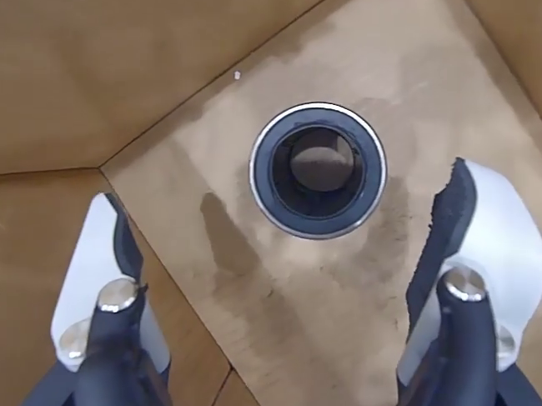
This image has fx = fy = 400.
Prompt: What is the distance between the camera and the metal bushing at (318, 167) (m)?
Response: 0.155 m

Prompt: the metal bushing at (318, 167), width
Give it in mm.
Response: 50 mm

